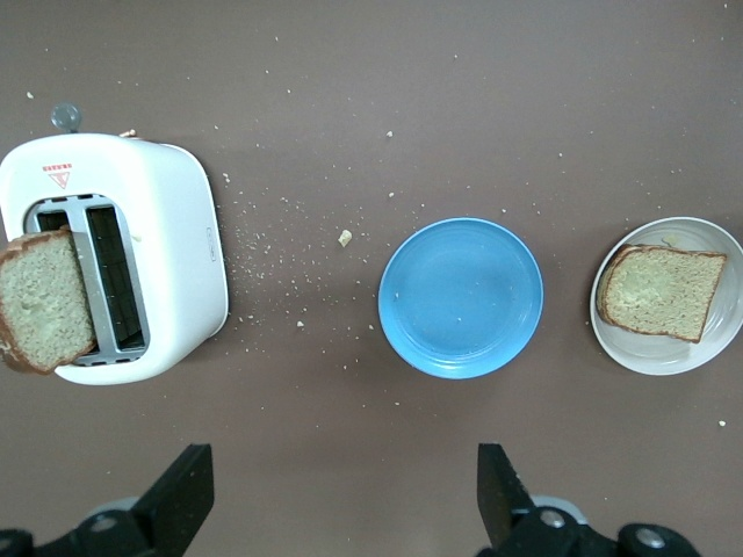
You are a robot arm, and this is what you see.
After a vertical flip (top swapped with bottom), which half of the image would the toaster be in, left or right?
left
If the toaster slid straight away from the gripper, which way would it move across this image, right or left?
left
